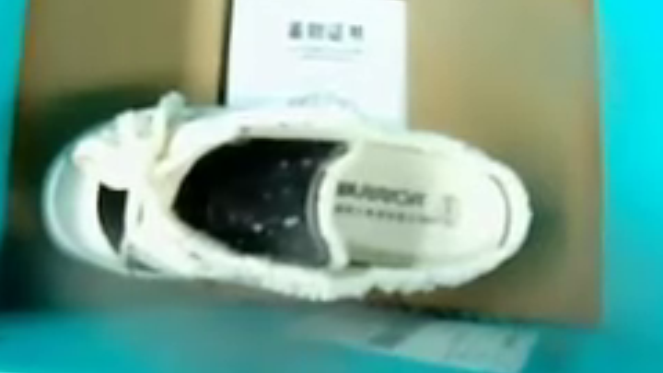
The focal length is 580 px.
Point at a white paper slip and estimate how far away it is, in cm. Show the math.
Position in the image: (296, 42)
Edge pixels: (230, 49), (404, 61)
Span in pixels = √((404 − 230)² + (61 − 49)²) = 174 px
True span ≈ 10.8 cm
Depth = focal length × true span / span in pixels = 580 × 10.8 / 174 = 36.0 cm
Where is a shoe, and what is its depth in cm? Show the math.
Position in the image: (302, 200)
Edge pixels: (274, 292), (301, 103)
Span in pixels = √((301 − 274)² + (292 − 103)²) = 191 px
True span ≈ 8.7 cm
Depth = focal length × true span / span in pixels = 580 × 8.7 / 191 = 26.4 cm
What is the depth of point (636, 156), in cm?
30.5
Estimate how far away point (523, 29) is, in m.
0.343
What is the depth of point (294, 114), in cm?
26.1
